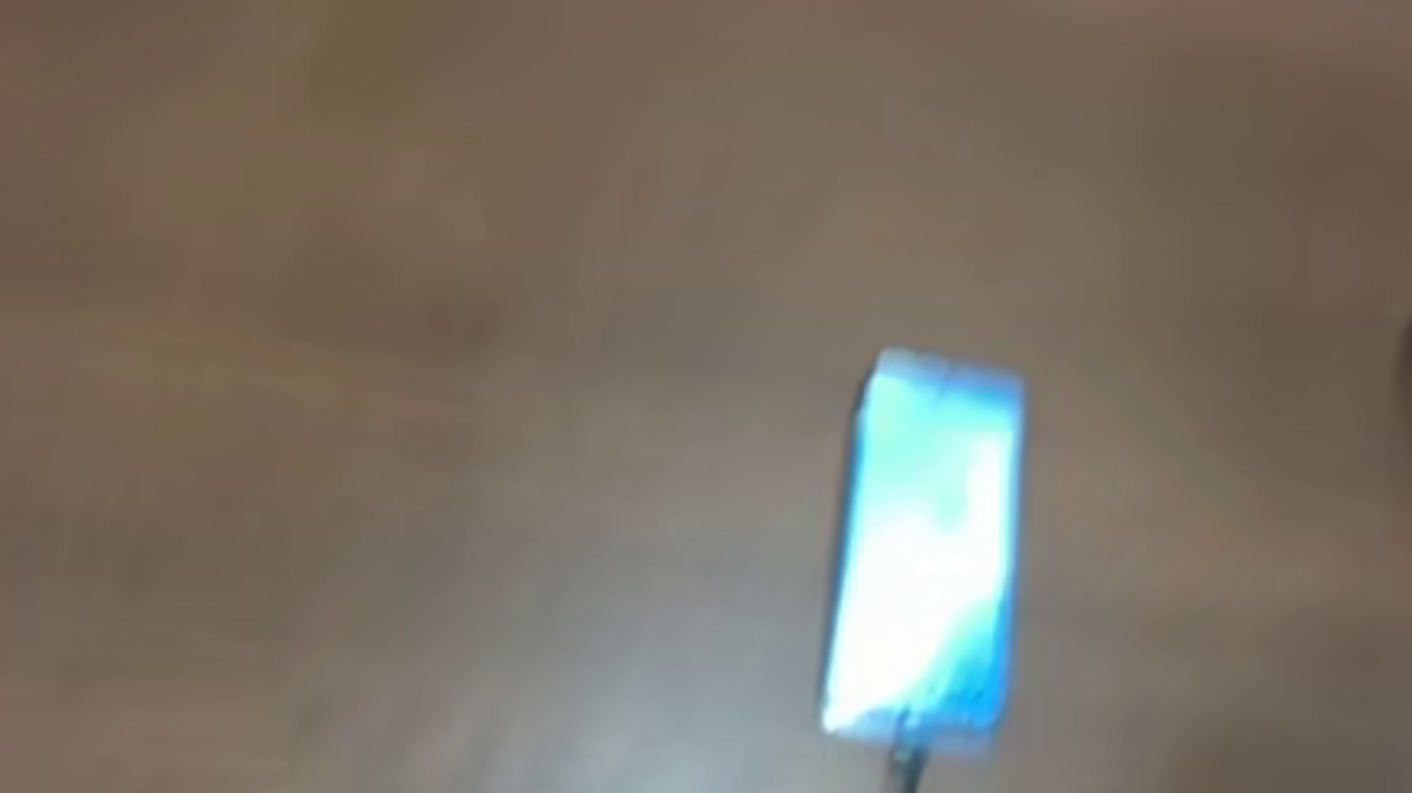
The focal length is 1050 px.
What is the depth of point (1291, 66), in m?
0.631
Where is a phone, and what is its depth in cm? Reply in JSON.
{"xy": [926, 572], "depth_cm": 46.3}
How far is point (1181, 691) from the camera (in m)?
0.467
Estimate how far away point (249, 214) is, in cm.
49.4
